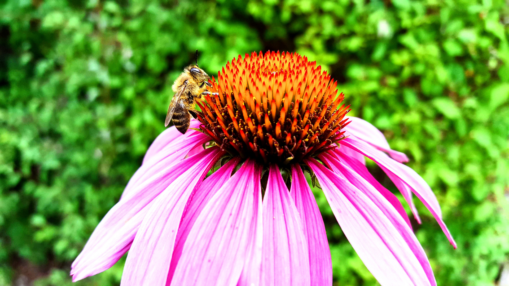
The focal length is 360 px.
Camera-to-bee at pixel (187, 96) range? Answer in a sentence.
The camera depth at the bee at pixel (187, 96) is 3.0 in.
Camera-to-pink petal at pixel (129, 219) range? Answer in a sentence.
The camera depth at the pink petal at pixel (129, 219) is 2.3 in.
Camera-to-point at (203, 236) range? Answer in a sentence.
The camera depth at the point at (203, 236) is 2.0 in.
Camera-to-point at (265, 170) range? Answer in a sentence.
The camera depth at the point at (265, 170) is 2.4 in.
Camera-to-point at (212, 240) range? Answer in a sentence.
The camera depth at the point at (212, 240) is 2.0 in.
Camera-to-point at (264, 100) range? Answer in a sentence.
The camera depth at the point at (264, 100) is 2.4 in.
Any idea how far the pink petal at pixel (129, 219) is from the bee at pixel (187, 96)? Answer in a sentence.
The pink petal at pixel (129, 219) and the bee at pixel (187, 96) are 1.1 in apart.
